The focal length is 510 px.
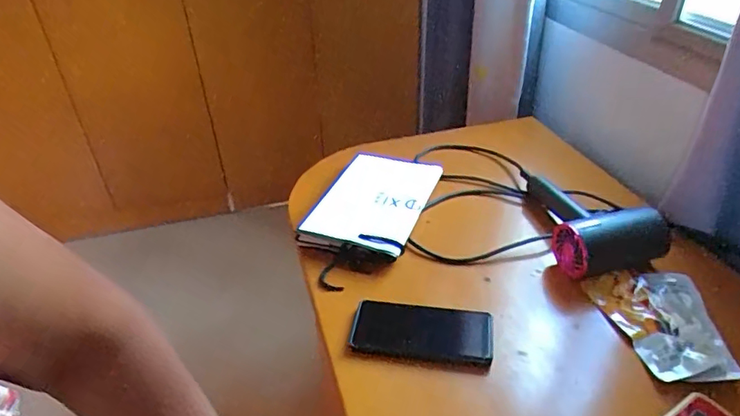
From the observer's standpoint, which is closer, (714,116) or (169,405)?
(169,405)

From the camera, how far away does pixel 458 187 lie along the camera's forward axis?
0.81 m

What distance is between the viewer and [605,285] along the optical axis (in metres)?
0.63

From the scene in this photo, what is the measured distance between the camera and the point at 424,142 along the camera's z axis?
91.9 centimetres

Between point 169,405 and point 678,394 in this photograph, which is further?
point 678,394

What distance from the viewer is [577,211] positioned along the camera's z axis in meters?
0.70

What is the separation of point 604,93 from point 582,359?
72.8 cm

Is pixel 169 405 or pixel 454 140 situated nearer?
pixel 169 405

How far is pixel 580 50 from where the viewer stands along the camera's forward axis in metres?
1.01

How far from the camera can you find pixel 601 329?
0.58 metres

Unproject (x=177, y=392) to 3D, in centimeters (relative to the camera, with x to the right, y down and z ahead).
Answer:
(-13.1, 12.6, 34.3)

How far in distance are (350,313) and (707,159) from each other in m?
0.51

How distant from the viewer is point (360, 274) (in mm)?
675

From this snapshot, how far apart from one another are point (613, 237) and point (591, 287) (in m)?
0.07

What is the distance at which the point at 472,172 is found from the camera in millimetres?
848

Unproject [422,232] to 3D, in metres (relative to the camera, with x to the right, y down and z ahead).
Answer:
(0.077, 0.036, 0.750)

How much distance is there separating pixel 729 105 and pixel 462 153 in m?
0.39

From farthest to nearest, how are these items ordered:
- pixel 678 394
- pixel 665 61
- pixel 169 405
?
pixel 665 61, pixel 678 394, pixel 169 405

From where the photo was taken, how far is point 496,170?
85.8cm

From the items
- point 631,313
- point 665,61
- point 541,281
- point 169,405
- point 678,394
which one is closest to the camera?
point 169,405

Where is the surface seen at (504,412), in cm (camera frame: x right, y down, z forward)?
(13.6, 20.7, 51.1)

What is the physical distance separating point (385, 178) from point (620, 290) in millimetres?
355

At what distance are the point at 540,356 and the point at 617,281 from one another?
0.16m
